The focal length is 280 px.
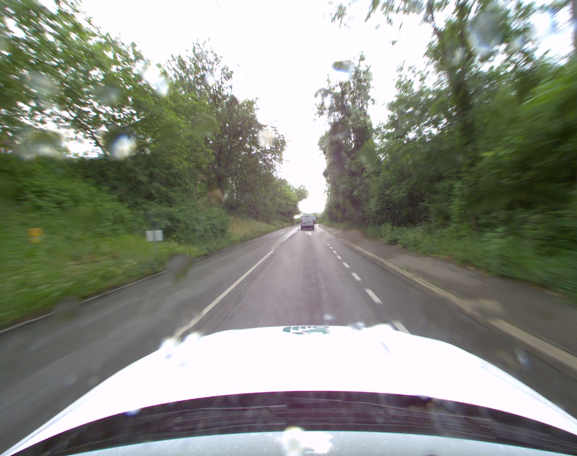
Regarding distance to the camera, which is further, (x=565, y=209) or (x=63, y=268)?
(x=63, y=268)

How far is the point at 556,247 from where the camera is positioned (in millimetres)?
5799

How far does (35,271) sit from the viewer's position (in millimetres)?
6386

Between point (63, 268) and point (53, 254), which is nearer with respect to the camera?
point (63, 268)

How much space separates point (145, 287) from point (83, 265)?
1557 millimetres

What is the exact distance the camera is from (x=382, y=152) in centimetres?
1223

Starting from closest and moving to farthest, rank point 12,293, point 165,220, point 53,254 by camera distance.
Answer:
point 12,293 < point 53,254 < point 165,220

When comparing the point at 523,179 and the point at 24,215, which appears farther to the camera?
the point at 24,215

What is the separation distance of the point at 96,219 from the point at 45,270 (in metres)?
4.88

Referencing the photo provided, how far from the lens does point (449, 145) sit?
33.1 ft

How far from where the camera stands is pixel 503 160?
6679 mm

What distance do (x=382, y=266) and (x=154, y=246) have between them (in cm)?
942

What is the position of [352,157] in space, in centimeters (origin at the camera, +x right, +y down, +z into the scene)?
(514, -557, 2227)

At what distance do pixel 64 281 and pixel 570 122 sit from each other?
1070cm

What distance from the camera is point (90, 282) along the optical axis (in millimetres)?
7256

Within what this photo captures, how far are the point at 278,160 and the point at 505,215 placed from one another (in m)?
28.5

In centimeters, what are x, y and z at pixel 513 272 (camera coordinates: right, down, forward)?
(459, 90, 561)

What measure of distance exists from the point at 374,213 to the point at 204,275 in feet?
44.1

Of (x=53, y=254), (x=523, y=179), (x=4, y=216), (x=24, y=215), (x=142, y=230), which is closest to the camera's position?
(x=523, y=179)

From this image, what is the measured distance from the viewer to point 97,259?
9.60 m

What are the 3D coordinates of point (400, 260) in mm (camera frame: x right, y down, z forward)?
(3701, 1056, 9172)

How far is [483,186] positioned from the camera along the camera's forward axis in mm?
8080

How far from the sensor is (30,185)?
11.2 meters
